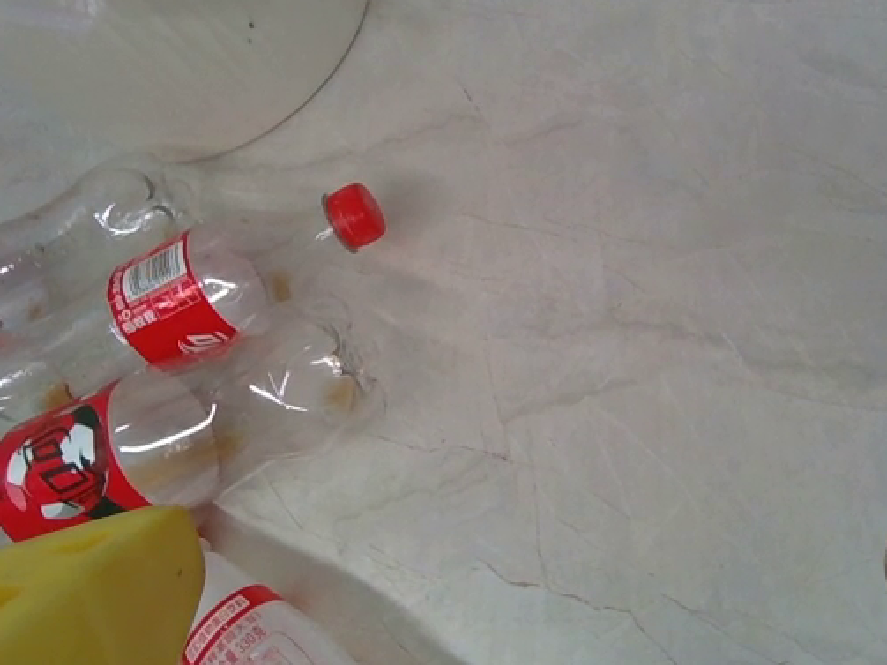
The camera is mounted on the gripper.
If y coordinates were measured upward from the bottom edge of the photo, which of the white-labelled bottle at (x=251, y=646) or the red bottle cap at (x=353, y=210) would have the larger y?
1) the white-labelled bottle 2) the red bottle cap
2

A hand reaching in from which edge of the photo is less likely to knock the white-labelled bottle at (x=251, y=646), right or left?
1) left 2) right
2

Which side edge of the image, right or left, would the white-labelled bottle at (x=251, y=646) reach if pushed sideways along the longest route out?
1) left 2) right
2

